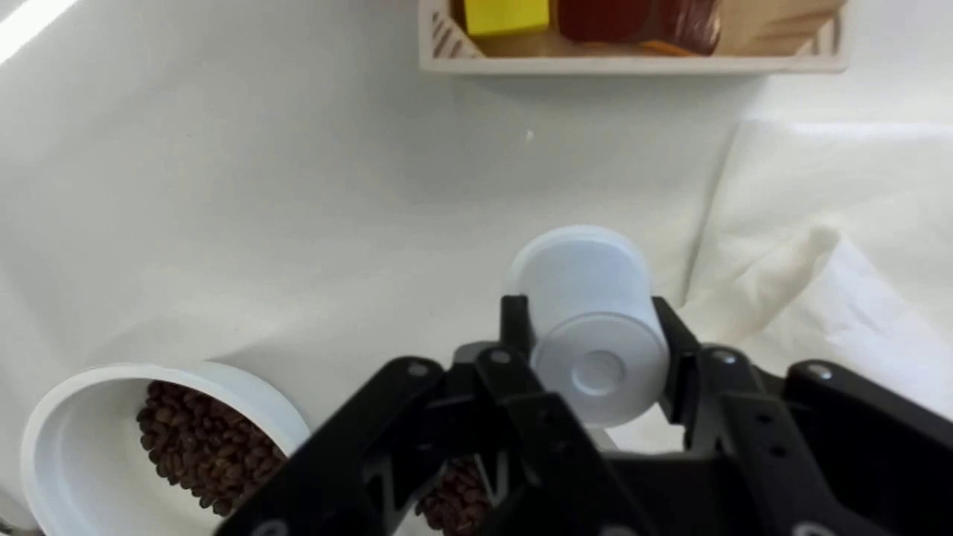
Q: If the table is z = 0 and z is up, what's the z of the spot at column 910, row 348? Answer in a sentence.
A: Its height is 36mm.
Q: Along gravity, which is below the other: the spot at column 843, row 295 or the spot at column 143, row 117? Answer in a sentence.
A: The spot at column 143, row 117 is lower.
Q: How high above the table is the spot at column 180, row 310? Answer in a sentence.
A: Its height is 0mm.
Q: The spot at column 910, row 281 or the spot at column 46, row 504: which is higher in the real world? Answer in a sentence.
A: It's the spot at column 46, row 504.
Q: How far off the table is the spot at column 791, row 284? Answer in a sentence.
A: Its height is 28mm.
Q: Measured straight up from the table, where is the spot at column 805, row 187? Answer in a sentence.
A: Its height is 20mm.
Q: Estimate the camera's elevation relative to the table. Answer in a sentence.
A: It's 244mm up.
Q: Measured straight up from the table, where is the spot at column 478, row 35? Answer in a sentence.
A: Its height is 29mm.
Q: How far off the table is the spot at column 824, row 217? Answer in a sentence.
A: Its height is 19mm.
